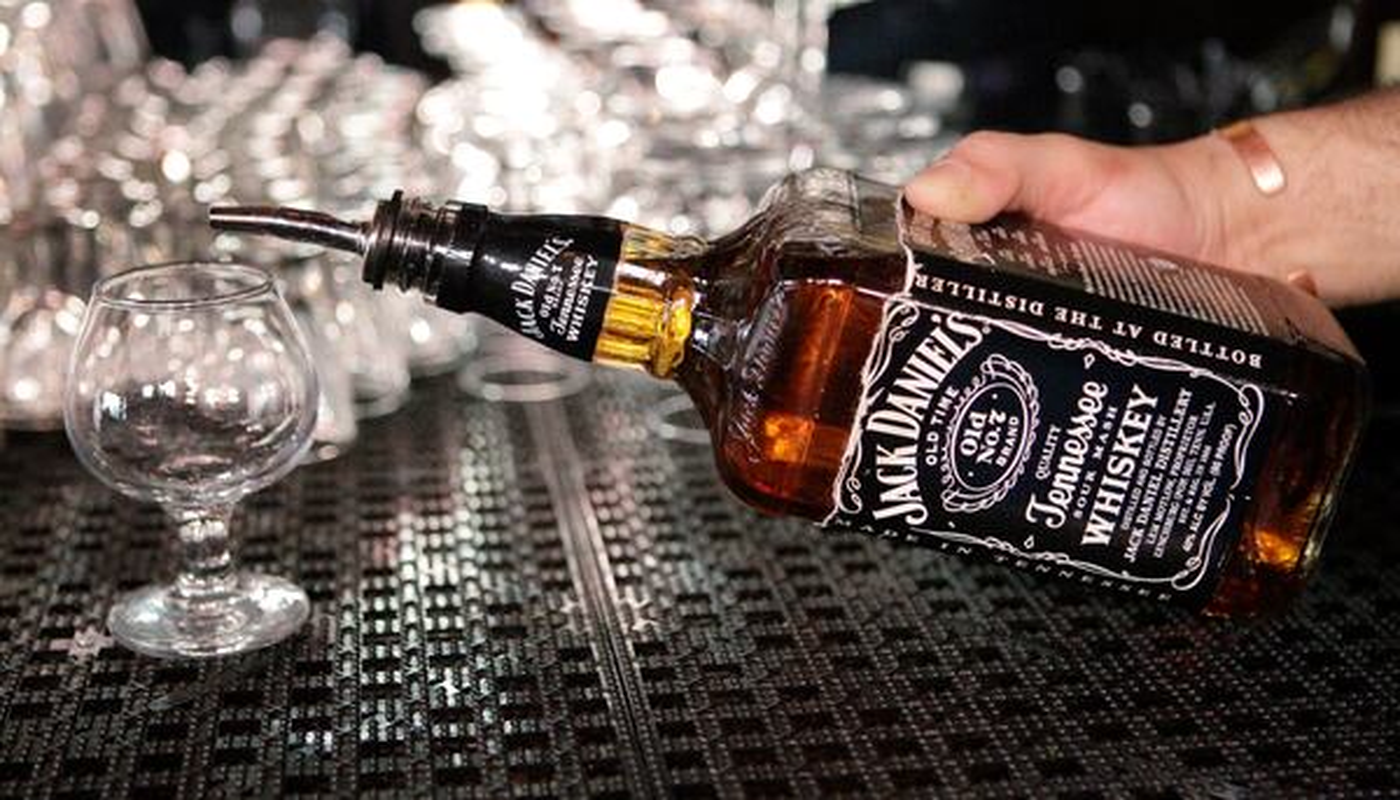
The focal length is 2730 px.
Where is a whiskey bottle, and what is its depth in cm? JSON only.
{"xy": [939, 376], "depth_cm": 69.4}
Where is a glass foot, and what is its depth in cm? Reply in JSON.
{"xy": [208, 619], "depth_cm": 74.4}
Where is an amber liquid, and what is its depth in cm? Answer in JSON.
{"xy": [817, 386], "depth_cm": 70.2}
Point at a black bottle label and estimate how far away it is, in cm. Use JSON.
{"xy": [1051, 425], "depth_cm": 69.8}
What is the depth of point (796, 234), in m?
0.716
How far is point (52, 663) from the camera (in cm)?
72.4
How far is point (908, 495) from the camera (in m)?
0.704
